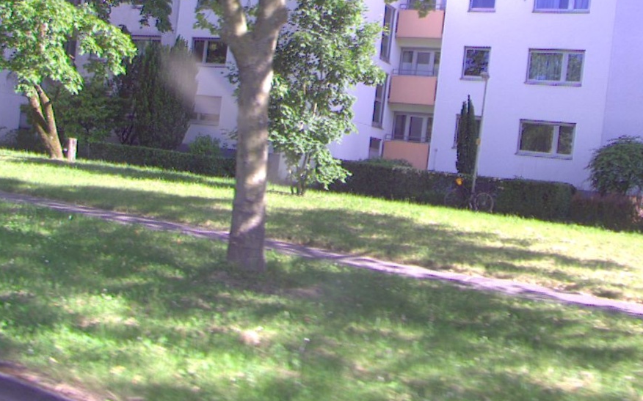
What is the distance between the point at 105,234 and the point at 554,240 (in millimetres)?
10050

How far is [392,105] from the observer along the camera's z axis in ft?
104

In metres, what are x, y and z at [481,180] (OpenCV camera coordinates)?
(5.40, -0.64, 24.00)

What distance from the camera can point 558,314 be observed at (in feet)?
29.2

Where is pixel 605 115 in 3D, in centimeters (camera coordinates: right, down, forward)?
(1079, -312, 2689)

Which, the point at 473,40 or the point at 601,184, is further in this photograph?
the point at 473,40

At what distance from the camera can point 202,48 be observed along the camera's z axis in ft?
119

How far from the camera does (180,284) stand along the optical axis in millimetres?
7891

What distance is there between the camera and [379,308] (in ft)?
26.3

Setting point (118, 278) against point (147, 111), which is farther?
point (147, 111)

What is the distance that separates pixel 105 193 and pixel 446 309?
36.8ft

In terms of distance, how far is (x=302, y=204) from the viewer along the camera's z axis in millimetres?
18603

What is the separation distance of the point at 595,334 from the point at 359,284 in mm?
2927

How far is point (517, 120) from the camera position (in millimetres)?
28488

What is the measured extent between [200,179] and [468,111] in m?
9.83

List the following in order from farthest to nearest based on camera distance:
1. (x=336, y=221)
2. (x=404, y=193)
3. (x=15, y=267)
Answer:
(x=404, y=193) → (x=336, y=221) → (x=15, y=267)

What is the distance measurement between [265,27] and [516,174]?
70.9 feet

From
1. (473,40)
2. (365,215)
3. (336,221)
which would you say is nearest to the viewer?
(336,221)

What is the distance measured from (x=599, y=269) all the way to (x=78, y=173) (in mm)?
15155

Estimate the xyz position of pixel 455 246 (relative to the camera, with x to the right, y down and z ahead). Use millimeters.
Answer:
(2651, 882, 14208)

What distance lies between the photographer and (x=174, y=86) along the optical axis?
31.8 metres

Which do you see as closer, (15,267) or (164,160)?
(15,267)

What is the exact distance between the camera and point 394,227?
634 inches
